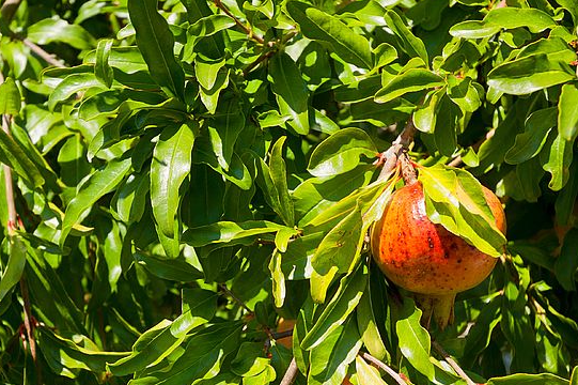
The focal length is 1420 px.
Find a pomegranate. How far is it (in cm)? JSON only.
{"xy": [428, 252], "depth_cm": 79.5}
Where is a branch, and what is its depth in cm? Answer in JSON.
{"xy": [10, 230], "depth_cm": 97.4}
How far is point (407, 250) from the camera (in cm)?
79.8
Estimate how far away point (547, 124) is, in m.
0.862
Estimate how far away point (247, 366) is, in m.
0.867
